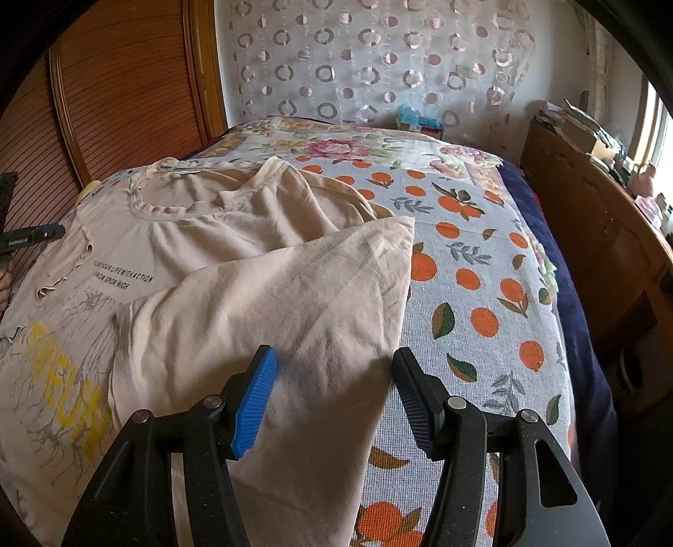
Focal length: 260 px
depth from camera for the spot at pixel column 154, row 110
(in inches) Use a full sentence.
The distance from the camera to the spot at pixel column 154, row 110 is 25.9 in.
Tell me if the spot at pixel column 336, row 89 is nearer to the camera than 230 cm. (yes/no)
yes
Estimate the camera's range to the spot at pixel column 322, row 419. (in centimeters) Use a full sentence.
The spot at pixel column 322, row 419 lies at roughly 10.1 cm from the camera.
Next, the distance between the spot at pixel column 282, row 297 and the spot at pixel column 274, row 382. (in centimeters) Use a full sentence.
Going straight from the spot at pixel column 282, row 297 to the spot at pixel column 274, row 382 covers 4.5 cm.
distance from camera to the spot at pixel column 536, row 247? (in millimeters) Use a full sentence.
The spot at pixel column 536, row 247 lies at roughly 549 mm from the camera.
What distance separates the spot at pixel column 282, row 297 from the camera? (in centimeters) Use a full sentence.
Relative to the camera, the spot at pixel column 282, row 297 sits at a depth of 13.3 cm.
